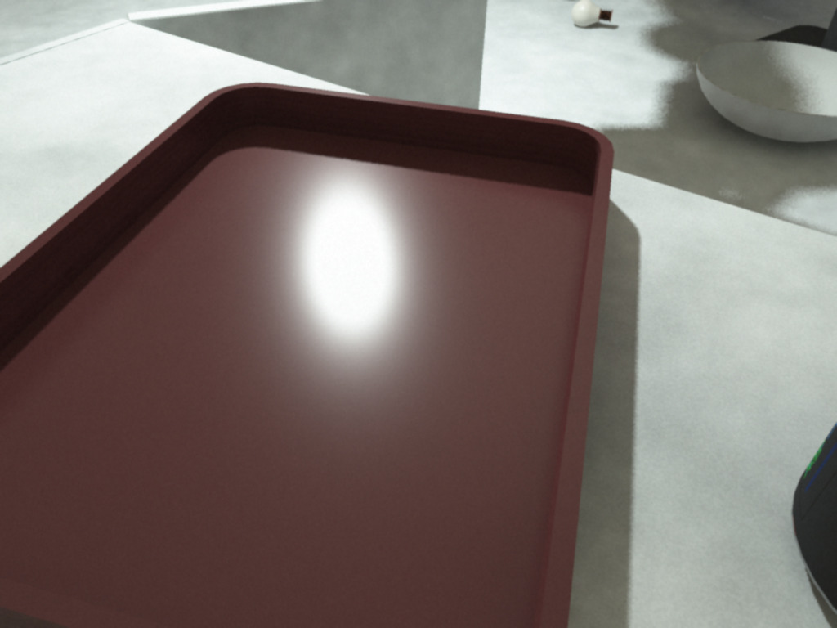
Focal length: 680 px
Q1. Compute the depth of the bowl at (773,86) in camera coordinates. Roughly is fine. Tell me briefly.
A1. Its depth is about 770 millimeters.

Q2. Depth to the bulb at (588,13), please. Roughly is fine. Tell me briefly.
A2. About 921 millimeters from the camera.

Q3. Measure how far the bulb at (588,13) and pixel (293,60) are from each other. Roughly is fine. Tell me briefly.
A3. Looks like 596 millimeters.

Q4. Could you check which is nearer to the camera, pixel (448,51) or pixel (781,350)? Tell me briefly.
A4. Pixel (781,350) is nearer the lens.

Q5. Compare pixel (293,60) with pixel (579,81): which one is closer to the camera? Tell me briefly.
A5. It looks like pixel (293,60) is nearer.

